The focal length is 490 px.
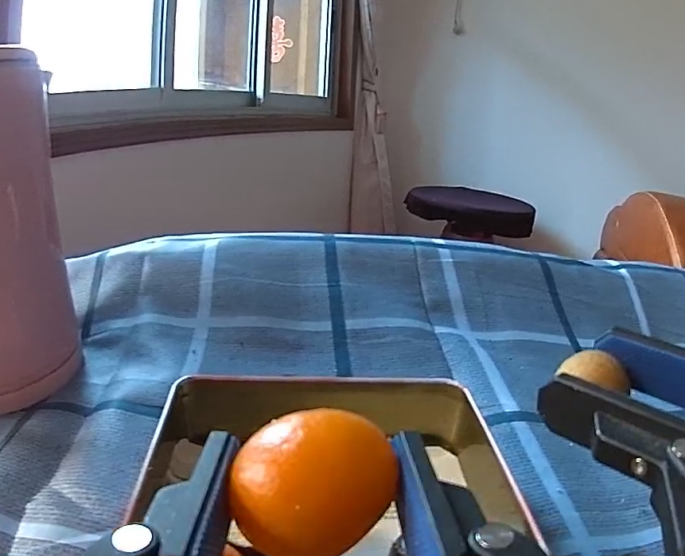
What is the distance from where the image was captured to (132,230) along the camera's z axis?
1246 millimetres

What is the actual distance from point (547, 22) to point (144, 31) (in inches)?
75.69

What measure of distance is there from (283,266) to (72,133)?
35.67 inches

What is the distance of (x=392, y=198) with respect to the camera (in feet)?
8.691

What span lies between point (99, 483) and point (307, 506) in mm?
174

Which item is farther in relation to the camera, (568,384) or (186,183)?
(186,183)

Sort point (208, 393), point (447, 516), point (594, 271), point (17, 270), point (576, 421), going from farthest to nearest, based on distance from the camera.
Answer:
point (594, 271)
point (17, 270)
point (208, 393)
point (576, 421)
point (447, 516)

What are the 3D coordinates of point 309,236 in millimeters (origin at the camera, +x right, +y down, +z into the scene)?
(-29, -38, 440)

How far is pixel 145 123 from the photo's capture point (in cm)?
121.2

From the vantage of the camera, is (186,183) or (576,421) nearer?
(576,421)

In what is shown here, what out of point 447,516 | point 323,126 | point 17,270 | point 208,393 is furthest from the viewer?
point 323,126

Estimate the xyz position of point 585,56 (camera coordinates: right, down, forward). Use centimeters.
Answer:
(122.8, -113.9, 205.6)

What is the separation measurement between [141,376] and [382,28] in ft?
7.954

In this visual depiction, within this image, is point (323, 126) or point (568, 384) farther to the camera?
point (323, 126)

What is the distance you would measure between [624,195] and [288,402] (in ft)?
8.141

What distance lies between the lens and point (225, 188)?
1592 millimetres

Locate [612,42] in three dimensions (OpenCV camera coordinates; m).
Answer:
(1.361, -1.208, 1.969)

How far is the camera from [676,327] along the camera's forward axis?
0.421m

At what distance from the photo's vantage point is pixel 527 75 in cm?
221.6

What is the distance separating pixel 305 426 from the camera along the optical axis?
10.0cm

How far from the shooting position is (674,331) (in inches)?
16.48

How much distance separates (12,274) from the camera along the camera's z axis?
252mm

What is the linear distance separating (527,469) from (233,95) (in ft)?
5.457
